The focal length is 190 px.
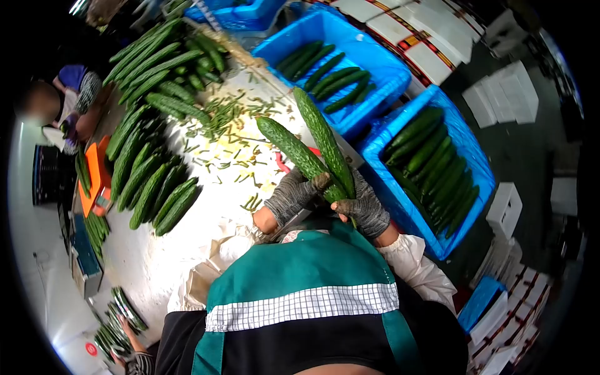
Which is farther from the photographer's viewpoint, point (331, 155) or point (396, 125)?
point (396, 125)

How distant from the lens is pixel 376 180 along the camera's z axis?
50.0 centimetres

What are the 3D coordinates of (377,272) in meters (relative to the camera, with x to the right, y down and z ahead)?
(0.096, 0.103, 0.206)

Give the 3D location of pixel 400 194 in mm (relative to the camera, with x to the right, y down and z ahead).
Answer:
(266, 14, 461)

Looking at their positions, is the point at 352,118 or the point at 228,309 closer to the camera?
the point at 228,309

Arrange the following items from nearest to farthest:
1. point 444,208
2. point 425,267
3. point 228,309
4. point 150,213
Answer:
point 228,309, point 425,267, point 150,213, point 444,208

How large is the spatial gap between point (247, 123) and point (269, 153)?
4.06 inches

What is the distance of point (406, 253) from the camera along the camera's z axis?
11.44 inches

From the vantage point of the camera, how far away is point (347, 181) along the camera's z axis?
13.08 inches

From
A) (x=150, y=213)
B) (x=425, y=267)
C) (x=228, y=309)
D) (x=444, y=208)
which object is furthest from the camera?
(x=444, y=208)

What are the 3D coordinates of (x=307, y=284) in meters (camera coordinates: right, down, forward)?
(0.008, 0.103, 0.189)

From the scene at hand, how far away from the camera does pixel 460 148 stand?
509 mm

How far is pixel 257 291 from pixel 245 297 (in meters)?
0.015

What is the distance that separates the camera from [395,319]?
0.498 ft

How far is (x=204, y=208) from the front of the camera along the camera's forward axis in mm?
484

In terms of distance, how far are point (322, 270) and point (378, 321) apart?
9.1cm

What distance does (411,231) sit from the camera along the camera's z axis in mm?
505

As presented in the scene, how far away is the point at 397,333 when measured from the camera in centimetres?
13.8

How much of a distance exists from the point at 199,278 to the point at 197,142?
38.7 cm

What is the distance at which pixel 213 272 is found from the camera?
272mm

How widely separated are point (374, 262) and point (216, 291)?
202mm

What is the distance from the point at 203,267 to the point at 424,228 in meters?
0.548
